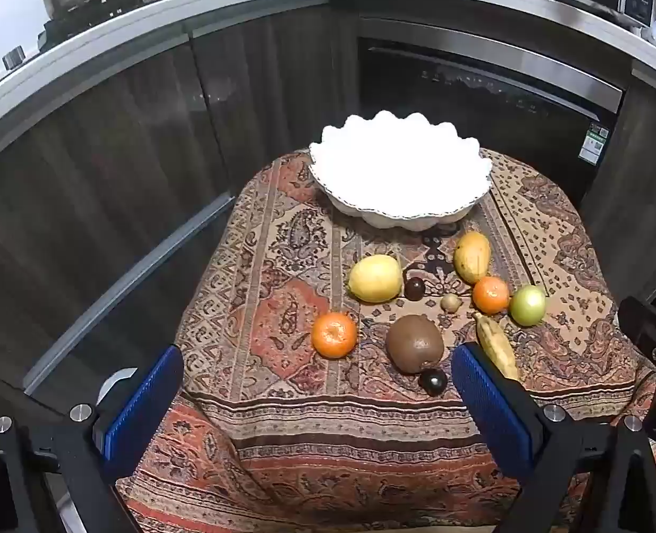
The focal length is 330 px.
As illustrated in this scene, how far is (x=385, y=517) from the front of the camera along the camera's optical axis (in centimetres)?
23.7

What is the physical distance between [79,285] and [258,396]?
1.192 feet

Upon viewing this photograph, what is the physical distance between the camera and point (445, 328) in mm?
361

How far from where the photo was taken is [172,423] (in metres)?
0.259

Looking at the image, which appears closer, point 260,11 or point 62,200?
point 62,200

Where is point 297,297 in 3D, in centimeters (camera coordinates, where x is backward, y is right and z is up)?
(-39.9, -3.7, -3.8)

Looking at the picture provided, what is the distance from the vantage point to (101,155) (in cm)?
36.8

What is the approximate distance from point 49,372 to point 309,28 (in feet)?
2.801

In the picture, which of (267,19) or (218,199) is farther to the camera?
(218,199)

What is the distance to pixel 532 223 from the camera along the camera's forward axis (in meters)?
0.452

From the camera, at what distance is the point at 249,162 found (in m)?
0.634

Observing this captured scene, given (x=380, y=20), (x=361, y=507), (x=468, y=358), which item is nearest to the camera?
(x=468, y=358)

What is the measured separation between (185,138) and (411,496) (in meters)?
0.582

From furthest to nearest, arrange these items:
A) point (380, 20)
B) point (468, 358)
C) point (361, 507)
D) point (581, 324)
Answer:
point (380, 20), point (581, 324), point (361, 507), point (468, 358)

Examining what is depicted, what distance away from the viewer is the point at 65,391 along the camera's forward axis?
450 millimetres

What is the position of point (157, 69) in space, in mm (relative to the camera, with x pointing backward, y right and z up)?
(-370, -251, 288)

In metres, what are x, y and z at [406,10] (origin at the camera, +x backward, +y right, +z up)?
(-0.508, 0.168, 0.523)

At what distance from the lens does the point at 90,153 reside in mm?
350

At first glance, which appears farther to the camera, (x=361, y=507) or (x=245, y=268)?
(x=245, y=268)

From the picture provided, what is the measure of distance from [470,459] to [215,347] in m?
0.303

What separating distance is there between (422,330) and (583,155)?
1.767ft

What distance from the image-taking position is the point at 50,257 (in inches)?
14.04

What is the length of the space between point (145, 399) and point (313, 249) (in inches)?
14.77
